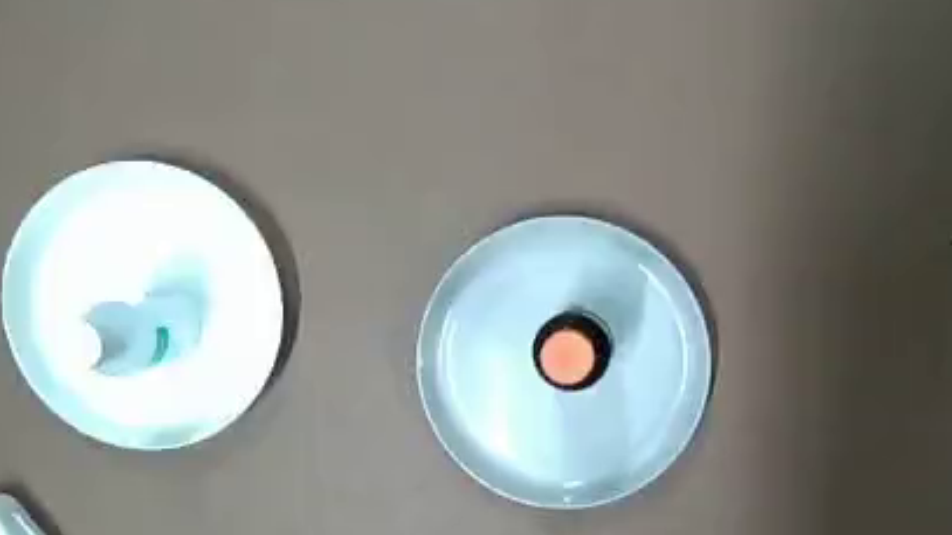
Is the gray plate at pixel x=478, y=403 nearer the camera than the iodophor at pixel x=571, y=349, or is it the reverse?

The iodophor

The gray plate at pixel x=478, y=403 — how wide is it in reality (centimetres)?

18.9 centimetres

